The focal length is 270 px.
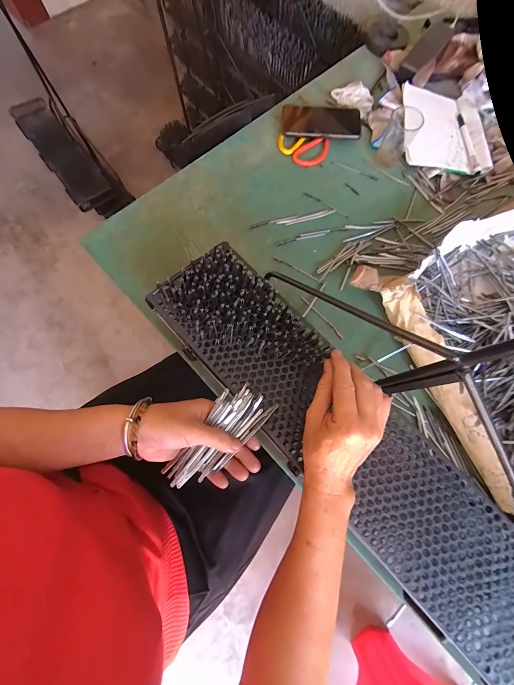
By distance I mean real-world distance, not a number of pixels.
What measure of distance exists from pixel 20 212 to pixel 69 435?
1.657m

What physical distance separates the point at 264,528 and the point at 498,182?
2.619ft

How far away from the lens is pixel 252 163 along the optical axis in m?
0.552

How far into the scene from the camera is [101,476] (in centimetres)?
35.7

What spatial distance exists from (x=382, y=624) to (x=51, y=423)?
1157mm

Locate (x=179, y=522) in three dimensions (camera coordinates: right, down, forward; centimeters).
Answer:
(-11.4, 26.5, 40.3)

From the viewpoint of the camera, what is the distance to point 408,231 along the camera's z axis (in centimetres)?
52.5

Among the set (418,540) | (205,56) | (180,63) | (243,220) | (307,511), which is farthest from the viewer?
(180,63)

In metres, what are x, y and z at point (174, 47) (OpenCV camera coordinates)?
(-0.324, -1.157, 1.074)

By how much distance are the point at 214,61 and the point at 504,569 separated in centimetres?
150.8

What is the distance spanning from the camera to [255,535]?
16.84 inches

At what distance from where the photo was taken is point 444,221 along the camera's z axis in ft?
1.758

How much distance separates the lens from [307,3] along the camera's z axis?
2.856 ft

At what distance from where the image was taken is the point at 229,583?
0.399 meters

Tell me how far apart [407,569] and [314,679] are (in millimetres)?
136

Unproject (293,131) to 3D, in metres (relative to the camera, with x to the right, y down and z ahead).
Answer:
(0.076, -0.435, 0.564)

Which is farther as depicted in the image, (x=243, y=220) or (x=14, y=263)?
(x=14, y=263)

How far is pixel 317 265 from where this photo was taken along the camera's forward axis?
0.502 meters

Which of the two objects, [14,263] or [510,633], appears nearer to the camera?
[510,633]

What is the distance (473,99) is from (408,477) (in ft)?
2.669

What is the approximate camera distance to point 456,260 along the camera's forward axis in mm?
505

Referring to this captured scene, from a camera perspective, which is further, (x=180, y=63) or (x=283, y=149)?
(x=180, y=63)

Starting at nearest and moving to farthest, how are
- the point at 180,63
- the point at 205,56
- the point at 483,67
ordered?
1. the point at 483,67
2. the point at 205,56
3. the point at 180,63
